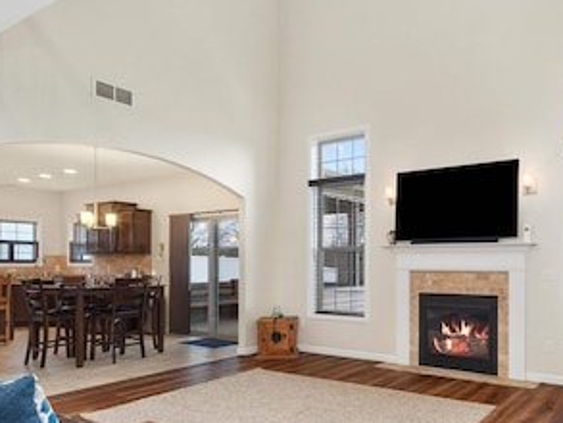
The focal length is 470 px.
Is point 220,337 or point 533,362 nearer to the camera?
point 533,362

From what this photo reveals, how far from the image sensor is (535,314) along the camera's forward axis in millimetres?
4379

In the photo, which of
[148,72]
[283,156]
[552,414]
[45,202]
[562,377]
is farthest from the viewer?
[45,202]

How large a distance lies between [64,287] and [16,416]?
5.16 m

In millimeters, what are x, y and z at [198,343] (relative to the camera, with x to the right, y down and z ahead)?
(-1205, 2140, 7891)

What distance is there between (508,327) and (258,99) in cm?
466

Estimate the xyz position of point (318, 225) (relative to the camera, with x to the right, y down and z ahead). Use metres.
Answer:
(0.59, 0.23, 6.79)

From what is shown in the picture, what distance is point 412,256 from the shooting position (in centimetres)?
543

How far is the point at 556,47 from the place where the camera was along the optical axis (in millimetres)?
4613

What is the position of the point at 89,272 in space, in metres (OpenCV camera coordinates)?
(-3.77, 1.38, 11.16)

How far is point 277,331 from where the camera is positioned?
6.41 metres

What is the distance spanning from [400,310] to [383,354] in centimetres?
66

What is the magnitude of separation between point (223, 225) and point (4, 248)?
5.20 metres

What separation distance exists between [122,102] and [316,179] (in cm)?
243

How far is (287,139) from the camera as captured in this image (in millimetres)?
7243

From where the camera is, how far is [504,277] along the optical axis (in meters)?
4.63

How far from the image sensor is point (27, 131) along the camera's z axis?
17.3 ft

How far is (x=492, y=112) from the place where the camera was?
197 inches

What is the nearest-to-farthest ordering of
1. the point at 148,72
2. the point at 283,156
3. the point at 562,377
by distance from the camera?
the point at 562,377
the point at 148,72
the point at 283,156

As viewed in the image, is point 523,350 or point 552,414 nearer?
point 552,414

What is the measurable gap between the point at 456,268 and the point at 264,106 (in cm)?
372

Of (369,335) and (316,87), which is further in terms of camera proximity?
(316,87)

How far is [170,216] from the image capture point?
9.59 meters
